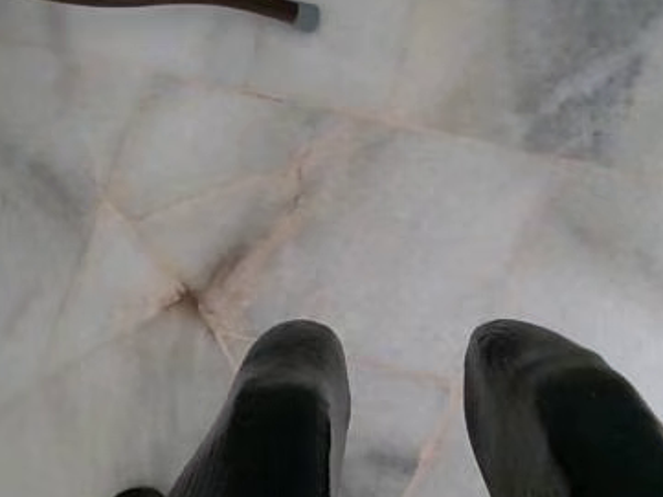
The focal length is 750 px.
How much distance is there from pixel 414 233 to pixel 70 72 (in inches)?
16.41

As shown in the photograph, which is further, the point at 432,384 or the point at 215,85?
the point at 215,85

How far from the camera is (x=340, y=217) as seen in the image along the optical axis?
71.9 cm

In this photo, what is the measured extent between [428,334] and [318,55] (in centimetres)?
30.6

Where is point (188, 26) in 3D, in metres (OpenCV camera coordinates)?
(-0.153, -0.234, 0.803)

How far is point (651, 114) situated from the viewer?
70.6 centimetres

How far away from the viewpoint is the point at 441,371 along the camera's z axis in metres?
0.67

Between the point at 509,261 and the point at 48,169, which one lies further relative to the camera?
the point at 48,169

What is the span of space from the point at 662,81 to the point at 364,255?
323mm

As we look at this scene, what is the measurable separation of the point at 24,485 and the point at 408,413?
0.37 m

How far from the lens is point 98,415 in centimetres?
69.8

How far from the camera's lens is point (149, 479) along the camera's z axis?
0.68 metres

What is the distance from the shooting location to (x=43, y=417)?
705mm

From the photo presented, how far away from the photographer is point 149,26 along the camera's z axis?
0.81 m

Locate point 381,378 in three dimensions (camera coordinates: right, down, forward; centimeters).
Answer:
(4.4, 12.0, 67.2)

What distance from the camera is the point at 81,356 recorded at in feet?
2.35

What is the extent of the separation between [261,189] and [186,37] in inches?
7.71

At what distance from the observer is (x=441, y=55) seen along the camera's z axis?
2.464ft

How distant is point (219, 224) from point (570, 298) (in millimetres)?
338

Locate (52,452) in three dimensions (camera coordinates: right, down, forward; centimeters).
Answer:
(-26.9, 19.7, 69.5)
